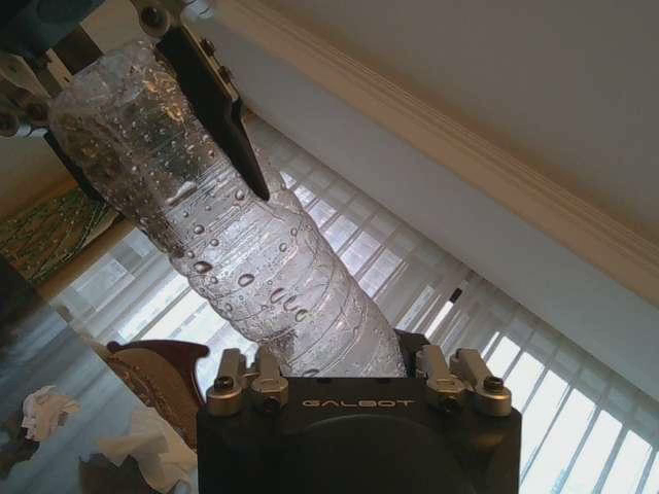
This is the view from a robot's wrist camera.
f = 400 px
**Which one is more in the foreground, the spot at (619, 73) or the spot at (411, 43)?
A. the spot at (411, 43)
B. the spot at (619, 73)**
B. the spot at (619, 73)

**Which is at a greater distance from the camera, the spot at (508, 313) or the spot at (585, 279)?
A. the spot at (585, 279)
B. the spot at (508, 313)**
B. the spot at (508, 313)

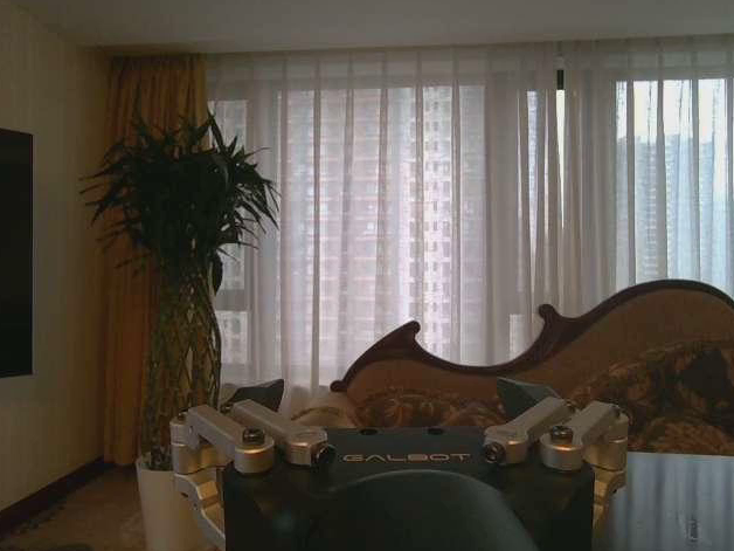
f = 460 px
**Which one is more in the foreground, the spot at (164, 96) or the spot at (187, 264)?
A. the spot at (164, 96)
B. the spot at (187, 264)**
B. the spot at (187, 264)

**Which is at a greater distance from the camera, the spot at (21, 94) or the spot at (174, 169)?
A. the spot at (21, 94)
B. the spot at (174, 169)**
A. the spot at (21, 94)

